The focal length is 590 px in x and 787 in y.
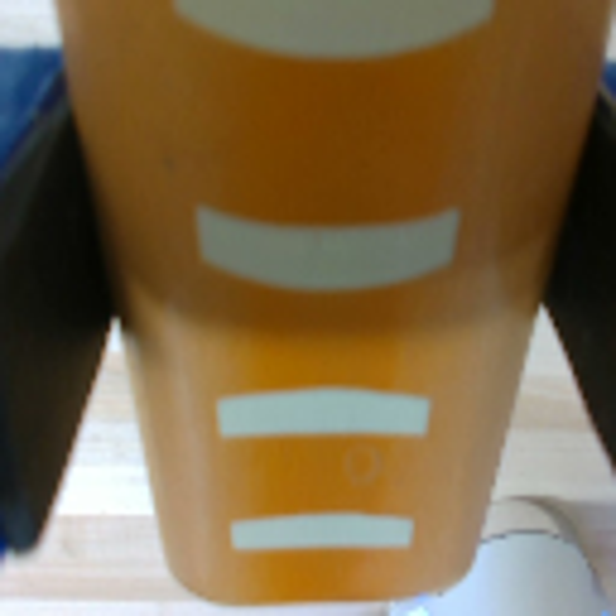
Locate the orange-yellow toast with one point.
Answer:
(324, 291)

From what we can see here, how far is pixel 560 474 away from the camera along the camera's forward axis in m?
0.421

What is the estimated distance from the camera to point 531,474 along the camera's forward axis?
0.418 meters
